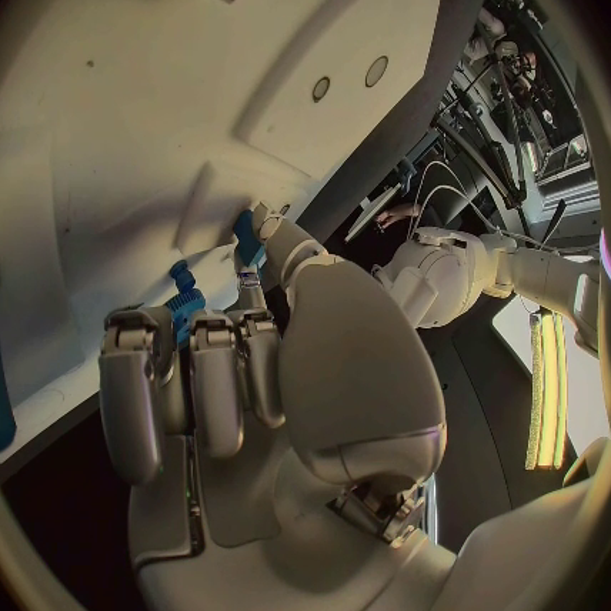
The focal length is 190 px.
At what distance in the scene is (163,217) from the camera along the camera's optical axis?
7.7cm

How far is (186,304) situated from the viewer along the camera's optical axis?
0.494 feet

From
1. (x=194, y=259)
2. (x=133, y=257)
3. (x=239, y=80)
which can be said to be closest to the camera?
(x=239, y=80)

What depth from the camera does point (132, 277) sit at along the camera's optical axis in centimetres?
8.4

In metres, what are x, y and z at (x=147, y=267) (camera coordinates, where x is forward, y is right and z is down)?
(0.091, -0.096, -0.017)

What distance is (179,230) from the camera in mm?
94

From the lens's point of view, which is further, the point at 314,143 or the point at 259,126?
the point at 314,143

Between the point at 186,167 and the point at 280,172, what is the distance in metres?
0.07

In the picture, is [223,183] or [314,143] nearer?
[223,183]

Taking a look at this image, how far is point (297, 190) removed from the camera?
16.4cm

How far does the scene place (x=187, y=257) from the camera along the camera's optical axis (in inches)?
4.83

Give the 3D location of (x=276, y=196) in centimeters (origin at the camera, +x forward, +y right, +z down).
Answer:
(14.0, -2.2, -6.9)

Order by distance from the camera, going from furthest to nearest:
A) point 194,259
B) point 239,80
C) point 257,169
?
point 194,259 → point 257,169 → point 239,80

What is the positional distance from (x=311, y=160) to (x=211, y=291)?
0.540ft

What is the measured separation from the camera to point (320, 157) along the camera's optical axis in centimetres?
13.9

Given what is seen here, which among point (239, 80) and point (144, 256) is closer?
point (239, 80)

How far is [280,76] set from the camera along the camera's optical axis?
5.9 cm

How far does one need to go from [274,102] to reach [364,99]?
9.0 cm

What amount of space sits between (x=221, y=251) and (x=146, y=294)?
7.3 centimetres

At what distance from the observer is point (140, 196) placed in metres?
0.06

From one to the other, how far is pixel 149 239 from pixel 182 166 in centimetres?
3.8

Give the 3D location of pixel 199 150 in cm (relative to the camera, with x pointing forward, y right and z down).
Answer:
(6.6, -4.7, -5.5)

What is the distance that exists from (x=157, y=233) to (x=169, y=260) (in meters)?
0.03
